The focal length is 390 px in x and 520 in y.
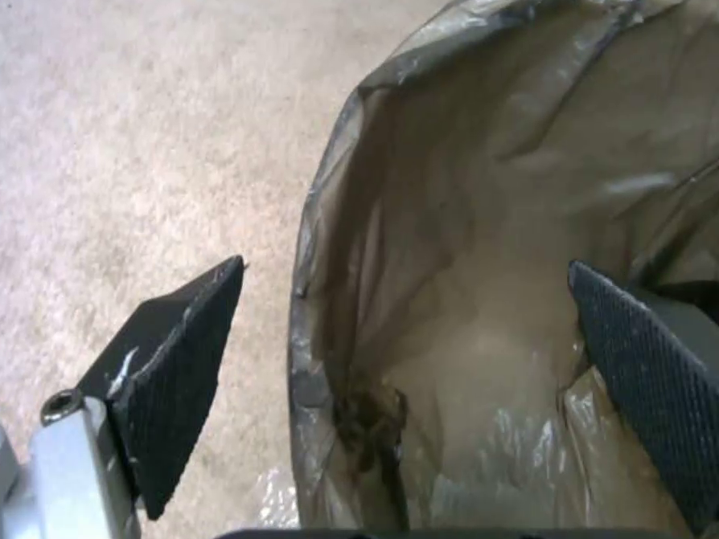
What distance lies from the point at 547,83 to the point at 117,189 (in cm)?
48.0

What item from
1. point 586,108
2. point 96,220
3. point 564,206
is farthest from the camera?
point 96,220

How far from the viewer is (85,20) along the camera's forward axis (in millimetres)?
621

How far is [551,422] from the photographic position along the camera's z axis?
0.323 metres

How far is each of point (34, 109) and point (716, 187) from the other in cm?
73.1

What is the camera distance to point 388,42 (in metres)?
0.571

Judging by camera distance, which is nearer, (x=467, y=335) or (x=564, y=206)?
(x=564, y=206)

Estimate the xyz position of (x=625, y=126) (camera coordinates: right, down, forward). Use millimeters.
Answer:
(146, -59, 215)

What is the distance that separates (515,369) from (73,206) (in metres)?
0.510

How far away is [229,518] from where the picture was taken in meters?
0.333

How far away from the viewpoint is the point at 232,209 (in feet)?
1.529

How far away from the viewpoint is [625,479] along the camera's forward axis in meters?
0.294

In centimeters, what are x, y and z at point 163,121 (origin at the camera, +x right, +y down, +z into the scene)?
(-25.8, -14.6, 52.7)

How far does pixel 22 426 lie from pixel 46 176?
24.7 centimetres

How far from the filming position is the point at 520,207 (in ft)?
0.854

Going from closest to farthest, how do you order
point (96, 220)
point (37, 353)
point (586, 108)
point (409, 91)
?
point (409, 91) < point (586, 108) < point (37, 353) < point (96, 220)

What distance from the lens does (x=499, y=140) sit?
0.743 ft

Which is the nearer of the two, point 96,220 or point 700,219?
point 700,219

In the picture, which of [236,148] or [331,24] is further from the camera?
[331,24]

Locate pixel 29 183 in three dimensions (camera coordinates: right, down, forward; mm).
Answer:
(-410, -80, 493)

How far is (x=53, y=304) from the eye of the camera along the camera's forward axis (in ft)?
1.390

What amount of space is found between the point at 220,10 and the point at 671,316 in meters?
0.672

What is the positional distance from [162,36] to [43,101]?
17.5 centimetres
